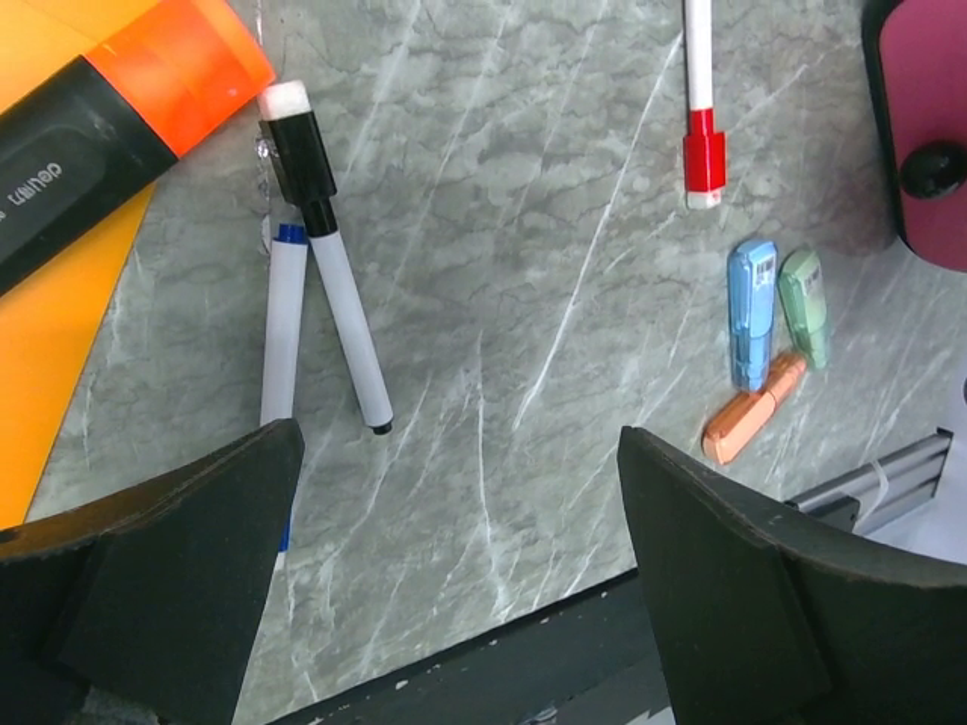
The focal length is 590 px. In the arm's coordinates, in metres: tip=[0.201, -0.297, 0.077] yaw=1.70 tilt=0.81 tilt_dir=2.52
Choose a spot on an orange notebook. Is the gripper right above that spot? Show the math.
Orange notebook: pixel (52, 316)
Where the gripper would land: (360, 373)
Offset right in the image ≈ -0.079 m
Offset up in the image ≈ 0.028 m
Image right, in the arm's axes = (cos(yaw), sin(yaw)) = (cos(1.70), sin(1.70)) = (-0.129, 0.992)
Image up, in the arm's axes = (-sin(yaw), cos(yaw)) = (-0.992, -0.129)
Move = offset right · image right + offset up · image up = -0.079 · (-0.129, 0.992) + 0.028 · (-0.992, -0.129) = (-0.018, -0.082) m
Target = tip + move = (0.201, -0.297) + (-0.018, -0.082) = (0.183, -0.379) m
Distance to move = √((-0.018)² + (-0.082)²) = 0.084 m
Lined up (within 0.02 m)? 0.084 ≥ 0.02, so no
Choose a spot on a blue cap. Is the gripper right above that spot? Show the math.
Blue cap: pixel (290, 233)
Where the gripper would land: (360, 373)
Offset right in the image ≈ -0.019 m
Offset up in the image ≈ 0.047 m
Image right, in the arm's axes = (cos(yaw), sin(yaw)) = (cos(1.70), sin(1.70)) = (-0.129, 0.992)
Image up, in the arm's axes = (-sin(yaw), cos(yaw)) = (-0.992, -0.129)
Move = offset right · image right + offset up · image up = -0.019 · (-0.129, 0.992) + 0.047 · (-0.992, -0.129) = (-0.044, -0.025) m
Target = tip + move = (0.201, -0.297) + (-0.044, -0.025) = (0.157, -0.322) m
Distance to move = √((-0.044)² + (-0.025)²) = 0.051 m
Lined up (within 0.02 m)? 0.051 ≥ 0.02, so no
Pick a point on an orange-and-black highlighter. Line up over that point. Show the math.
Orange-and-black highlighter: pixel (132, 104)
Where the gripper would land: (360, 373)
Offset right in the image ≈ -0.055 m
Offset up in the image ≈ 0.078 m
Image right, in the arm's axes = (cos(yaw), sin(yaw)) = (cos(1.70), sin(1.70)) = (-0.129, 0.992)
Image up, in the arm's axes = (-sin(yaw), cos(yaw)) = (-0.992, -0.129)
Move = offset right · image right + offset up · image up = -0.055 · (-0.129, 0.992) + 0.078 · (-0.992, -0.129) = (-0.070, -0.065) m
Target = tip + move = (0.201, -0.297) + (-0.070, -0.065) = (0.131, -0.362) m
Distance to move = √((-0.070)² + (-0.065)²) = 0.096 m
Already lined up (within 0.02 m)? 0.096 ≥ 0.02, so no
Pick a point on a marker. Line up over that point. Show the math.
Marker: pixel (290, 124)
Where the gripper would land: (360, 373)
Offset right in the image ≈ -0.018 m
Offset up in the image ≈ 0.075 m
Image right, in the arm's axes = (cos(yaw), sin(yaw)) = (cos(1.70), sin(1.70)) = (-0.129, 0.992)
Image up, in the arm's axes = (-sin(yaw), cos(yaw)) = (-0.992, -0.129)
Move = offset right · image right + offset up · image up = -0.018 · (-0.129, 0.992) + 0.075 · (-0.992, -0.129) = (-0.072, -0.028) m
Target = tip + move = (0.201, -0.297) + (-0.072, -0.028) = (0.129, -0.325) m
Distance to move = √((-0.072)² + (-0.028)²) = 0.077 m
Already lined up (within 0.02 m)? 0.077 ≥ 0.02, so no
